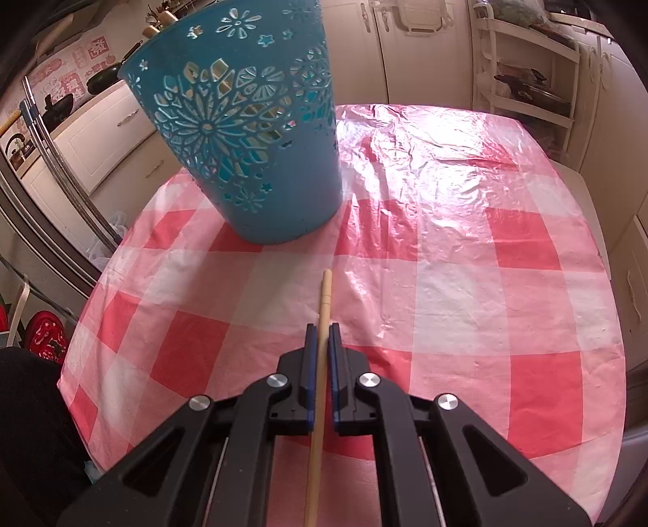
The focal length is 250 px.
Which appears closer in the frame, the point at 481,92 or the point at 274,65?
the point at 274,65

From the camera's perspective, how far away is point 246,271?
171 millimetres

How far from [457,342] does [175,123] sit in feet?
0.602

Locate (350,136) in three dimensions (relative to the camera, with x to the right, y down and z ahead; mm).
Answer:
(30, -154, 253)

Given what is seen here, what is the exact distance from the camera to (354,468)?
0.086 m

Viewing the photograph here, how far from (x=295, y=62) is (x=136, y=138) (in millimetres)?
1273

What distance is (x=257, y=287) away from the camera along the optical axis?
6.30 inches

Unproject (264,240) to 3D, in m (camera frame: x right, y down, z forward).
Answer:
(-0.043, -0.023, 0.176)

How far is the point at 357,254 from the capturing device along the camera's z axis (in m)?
0.157

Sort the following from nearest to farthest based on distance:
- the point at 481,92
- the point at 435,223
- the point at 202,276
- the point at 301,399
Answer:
the point at 301,399, the point at 435,223, the point at 202,276, the point at 481,92

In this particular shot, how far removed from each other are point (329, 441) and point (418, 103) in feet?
3.754

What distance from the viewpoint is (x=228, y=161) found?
117 mm

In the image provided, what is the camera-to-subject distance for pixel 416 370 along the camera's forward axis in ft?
0.355

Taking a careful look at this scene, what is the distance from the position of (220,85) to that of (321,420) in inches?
6.32

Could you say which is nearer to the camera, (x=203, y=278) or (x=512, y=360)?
(x=512, y=360)

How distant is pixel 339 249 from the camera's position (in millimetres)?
163

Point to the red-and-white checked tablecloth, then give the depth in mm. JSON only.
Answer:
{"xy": [465, 292], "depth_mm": 125}

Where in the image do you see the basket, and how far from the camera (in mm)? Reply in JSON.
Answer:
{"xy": [251, 133], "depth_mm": 106}

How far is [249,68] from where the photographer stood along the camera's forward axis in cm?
7.8

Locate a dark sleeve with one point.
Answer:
[33, 425]
